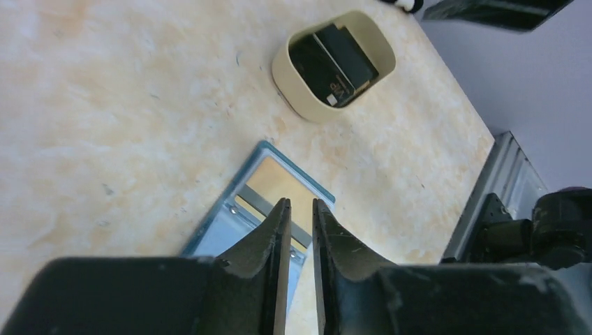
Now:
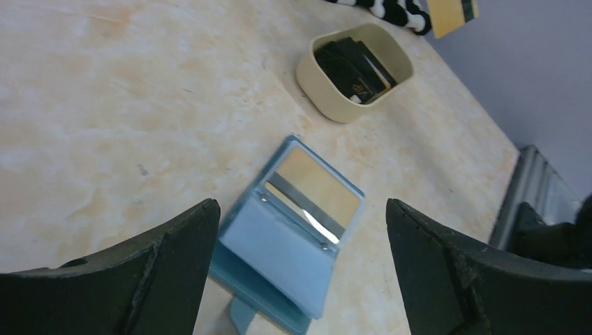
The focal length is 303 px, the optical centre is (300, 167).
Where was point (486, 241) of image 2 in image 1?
[451, 234]
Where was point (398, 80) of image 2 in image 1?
[379, 72]
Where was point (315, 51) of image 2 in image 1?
[292, 48]
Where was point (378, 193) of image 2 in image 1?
[349, 194]
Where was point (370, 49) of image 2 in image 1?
[353, 35]
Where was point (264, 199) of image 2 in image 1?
[234, 211]
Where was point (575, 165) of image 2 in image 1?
[545, 153]
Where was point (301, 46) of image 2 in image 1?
[279, 34]
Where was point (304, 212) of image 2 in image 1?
hidden
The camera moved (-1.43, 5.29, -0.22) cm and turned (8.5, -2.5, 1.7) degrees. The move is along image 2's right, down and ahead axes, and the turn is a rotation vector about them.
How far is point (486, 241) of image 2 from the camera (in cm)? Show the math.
Match in image 1: (451, 234)
Lens distortion: small
Corrected for the turn = (451, 234) rotated by (-8.5, 2.5, -1.7) degrees = (478, 280)
Parallax in y = 280 - 241 = 39 px
Pixels from centre = 280 - 167 = 113 px
Depth = (focal length · move down - pixels from centre · move ahead) / parallax = (303 · 5.29 - 113 · (-0.22)) / 39 = (1602.87 - (-24.86)) / 39 = 1627.73 / 39 = 41.7 cm
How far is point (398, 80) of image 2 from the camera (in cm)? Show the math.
Match in image 1: (379, 72)
Lens distortion: small
Corrected for the turn = (379, 72) rotated by (-8.5, 2.5, -1.7) degrees = (388, 116)
Parallax in y = 116 - 80 = 36 px
Pixels from centre = 116 - 167 = -51 px
Depth = (focal length · move down - pixels from centre · move ahead) / parallax = (303 · 5.29 - (-51) · (-0.22)) / 36 = (1602.87 - 11.22) / 36 = 1591.65 / 36 = 44.2 cm
